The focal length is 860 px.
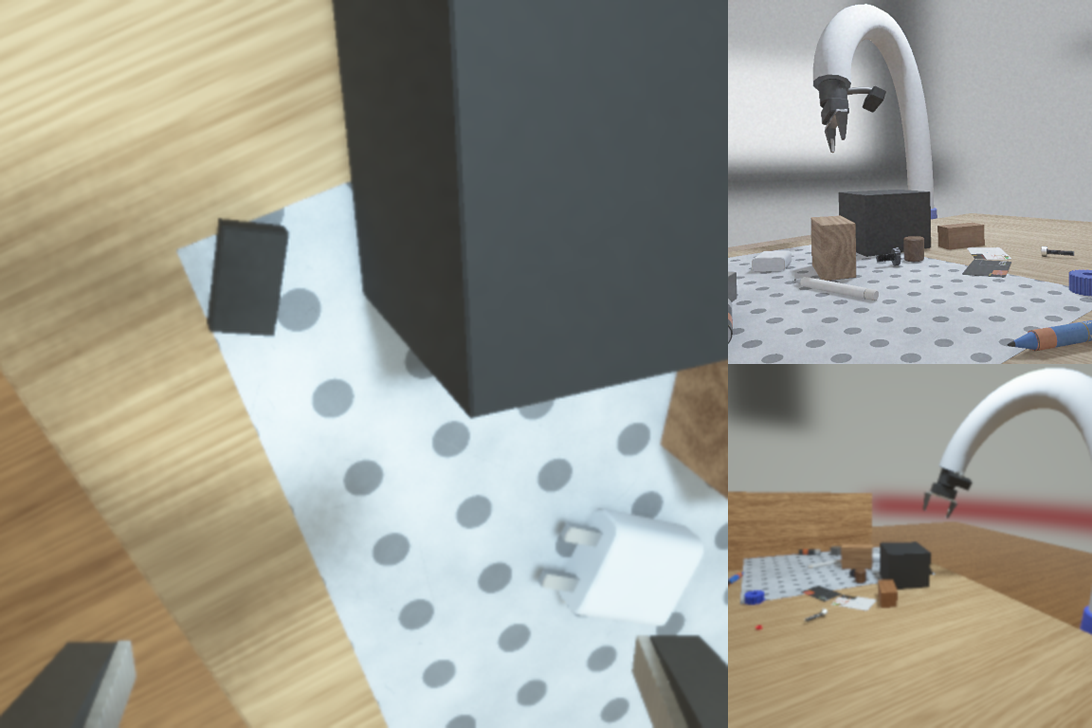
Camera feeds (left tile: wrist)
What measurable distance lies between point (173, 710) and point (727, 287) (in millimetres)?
1277

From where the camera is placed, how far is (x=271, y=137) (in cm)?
25.8

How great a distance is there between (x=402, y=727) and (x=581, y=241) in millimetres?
255

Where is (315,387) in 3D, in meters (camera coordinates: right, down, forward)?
(-0.016, 0.008, 0.294)

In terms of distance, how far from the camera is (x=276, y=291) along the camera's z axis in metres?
0.27

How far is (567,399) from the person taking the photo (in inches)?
12.77

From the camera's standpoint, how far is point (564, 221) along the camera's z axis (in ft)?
0.61

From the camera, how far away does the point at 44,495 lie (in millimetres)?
1112

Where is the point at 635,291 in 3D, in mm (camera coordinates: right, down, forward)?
(63, -17, 199)

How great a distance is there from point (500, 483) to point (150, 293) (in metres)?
0.15

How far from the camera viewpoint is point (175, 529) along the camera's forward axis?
301 millimetres

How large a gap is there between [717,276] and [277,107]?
13.3cm

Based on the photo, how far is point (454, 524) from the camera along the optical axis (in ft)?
1.09

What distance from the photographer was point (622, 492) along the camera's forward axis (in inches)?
13.78

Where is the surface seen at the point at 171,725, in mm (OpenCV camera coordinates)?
(-291, 547, 1312)

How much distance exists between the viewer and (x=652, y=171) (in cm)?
18.9

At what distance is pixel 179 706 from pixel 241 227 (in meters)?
1.21
